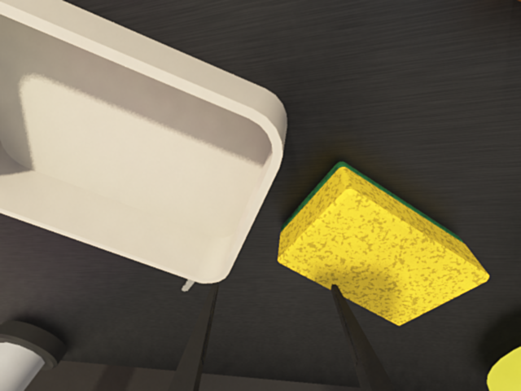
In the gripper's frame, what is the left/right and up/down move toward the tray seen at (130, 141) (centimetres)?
8.8 cm left, 7.5 cm up
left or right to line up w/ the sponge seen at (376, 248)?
right
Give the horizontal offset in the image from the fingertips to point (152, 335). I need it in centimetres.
13.4 cm left
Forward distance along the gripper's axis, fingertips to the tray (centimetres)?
4.3 cm
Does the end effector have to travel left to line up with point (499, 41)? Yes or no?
no
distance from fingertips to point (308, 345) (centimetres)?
15.4 cm
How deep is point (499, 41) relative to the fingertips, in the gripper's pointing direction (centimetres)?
1.7 cm
